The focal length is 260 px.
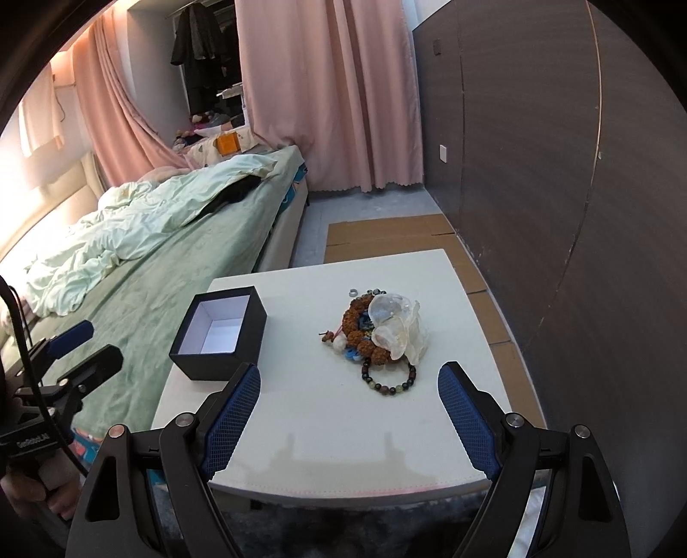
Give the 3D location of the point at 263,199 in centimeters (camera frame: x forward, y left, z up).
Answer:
(85.2, 29.3, 33.7)

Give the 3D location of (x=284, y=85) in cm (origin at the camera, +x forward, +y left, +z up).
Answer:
(119.1, 38.4, 127.2)

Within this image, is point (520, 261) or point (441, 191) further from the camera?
point (441, 191)

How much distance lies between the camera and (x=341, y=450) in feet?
0.760

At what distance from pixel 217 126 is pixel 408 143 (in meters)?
1.565

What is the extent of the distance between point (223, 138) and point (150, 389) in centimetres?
152.1

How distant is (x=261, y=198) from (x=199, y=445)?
0.912m

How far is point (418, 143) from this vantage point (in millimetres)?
1492

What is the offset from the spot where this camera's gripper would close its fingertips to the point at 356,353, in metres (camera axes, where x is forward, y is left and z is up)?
(0.174, -0.009, -0.031)

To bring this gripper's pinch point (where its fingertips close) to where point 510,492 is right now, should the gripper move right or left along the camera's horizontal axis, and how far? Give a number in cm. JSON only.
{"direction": "right", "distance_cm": 3.7}

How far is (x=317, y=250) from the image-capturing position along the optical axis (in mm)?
1343

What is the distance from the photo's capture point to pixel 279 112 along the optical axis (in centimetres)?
130.8

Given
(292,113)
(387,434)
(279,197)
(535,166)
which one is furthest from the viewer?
(292,113)

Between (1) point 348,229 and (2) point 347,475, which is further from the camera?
(1) point 348,229

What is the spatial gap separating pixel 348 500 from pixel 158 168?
220.0 cm

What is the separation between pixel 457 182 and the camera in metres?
1.146

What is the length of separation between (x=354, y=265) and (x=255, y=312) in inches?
7.45

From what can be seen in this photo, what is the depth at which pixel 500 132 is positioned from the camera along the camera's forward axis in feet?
2.124

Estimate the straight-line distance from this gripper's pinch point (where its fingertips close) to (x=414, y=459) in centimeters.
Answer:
15.9

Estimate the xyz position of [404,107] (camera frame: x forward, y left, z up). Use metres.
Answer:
(1.312, -0.353, 1.162)

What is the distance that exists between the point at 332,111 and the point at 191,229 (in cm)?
118.5

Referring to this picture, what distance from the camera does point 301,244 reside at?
4.606 ft

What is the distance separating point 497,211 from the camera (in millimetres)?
816

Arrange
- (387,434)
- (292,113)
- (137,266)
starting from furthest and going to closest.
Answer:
(292,113), (137,266), (387,434)

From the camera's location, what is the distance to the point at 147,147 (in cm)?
134.3

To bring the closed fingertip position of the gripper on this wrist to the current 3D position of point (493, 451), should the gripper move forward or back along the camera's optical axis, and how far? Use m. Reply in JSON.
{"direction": "back", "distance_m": 0.072}

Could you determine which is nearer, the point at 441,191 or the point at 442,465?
the point at 442,465
